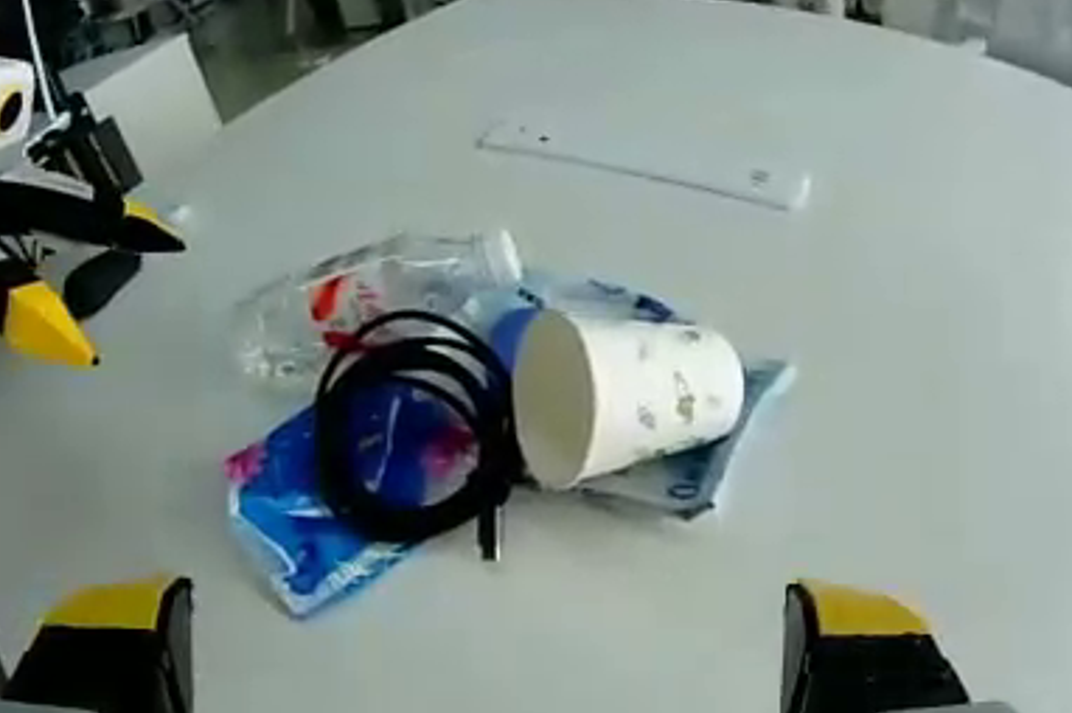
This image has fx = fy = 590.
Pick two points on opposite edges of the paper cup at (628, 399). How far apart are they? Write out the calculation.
True span: about 5.4 cm
Opposite edges: (628, 321), (628, 464)
Apparent span = 464 - 321 = 143 px
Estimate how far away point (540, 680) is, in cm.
20.5
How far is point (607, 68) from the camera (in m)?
0.63
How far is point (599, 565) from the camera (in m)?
0.24
